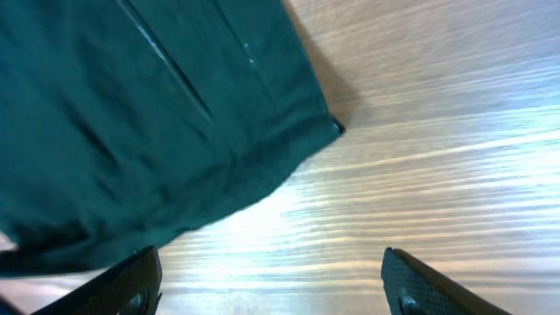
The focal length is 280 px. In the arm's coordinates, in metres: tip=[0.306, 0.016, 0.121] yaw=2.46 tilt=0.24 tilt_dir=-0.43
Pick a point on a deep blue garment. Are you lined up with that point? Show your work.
Deep blue garment: at (166, 117)
Spot straight below the gripper: (318, 123)
Offset right in the image: about -0.127 m
Offset up in the image: about -0.007 m (as if seen from straight overhead; perspective puts the point's pixel above the landing spot)
Image right, in the arm's axes = (cos(yaw), sin(yaw)) = (cos(2.46), sin(2.46)) = (-0.777, 0.630)
Image up, in the arm's axes = (-sin(yaw), cos(yaw)) = (-0.630, -0.777)
Move = offset right * image right + offset up * image up = -0.127 * (-0.777, 0.630) + (-0.007) * (-0.630, -0.777) = (0.103, -0.075) m
New position = tip + move = (0.306, 0.016) + (0.103, -0.075) = (0.409, -0.059) m
Length of the move = sqrt(0.103^2 + (-0.075)^2) = 0.127 m
Lined up (within 0.02 m)? 0.127 >= 0.02, so no
